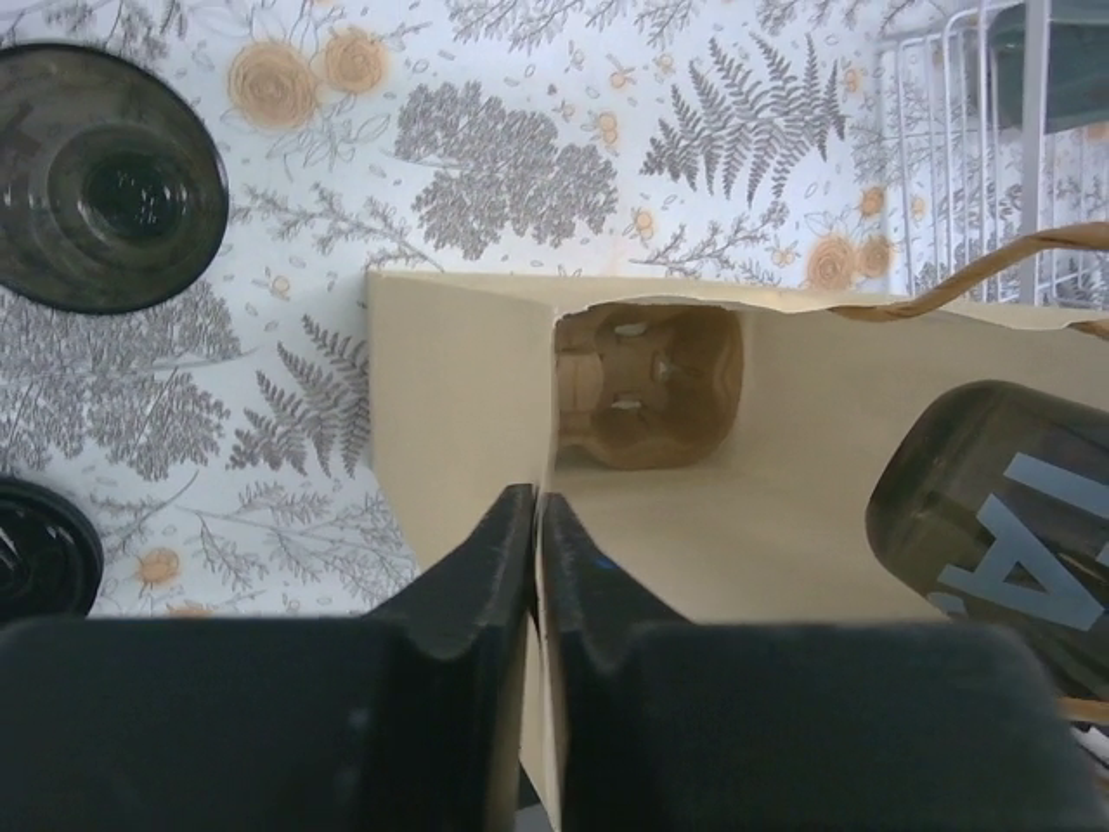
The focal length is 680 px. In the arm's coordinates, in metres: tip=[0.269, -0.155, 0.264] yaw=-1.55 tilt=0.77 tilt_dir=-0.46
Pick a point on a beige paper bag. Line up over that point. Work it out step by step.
Beige paper bag: pixel (468, 411)
Going straight down, the gripper lands at: (468, 454)
Error right in the picture ≈ 0.000 m
Error up in the picture ≈ 0.012 m
Picture right, in the arm's axes = (cos(yaw), sin(yaw)) = (cos(-1.55), sin(-1.55)) = (0.021, -1.000)
Picture up, in the arm's axes = (-sin(yaw), cos(yaw)) = (1.000, 0.021)
Move = error right × picture right + error up × picture up = 0.000 × (0.021, -1.000) + 0.012 × (1.000, 0.021) = (0.012, 0.000) m
Target = tip + move = (0.269, -0.155) + (0.012, 0.000) = (0.281, -0.155) m
Distance to move = √(0.012² + 0.000²) = 0.012 m
Already lined up (within 0.02 m)? 0.012 < 0.02, so yes
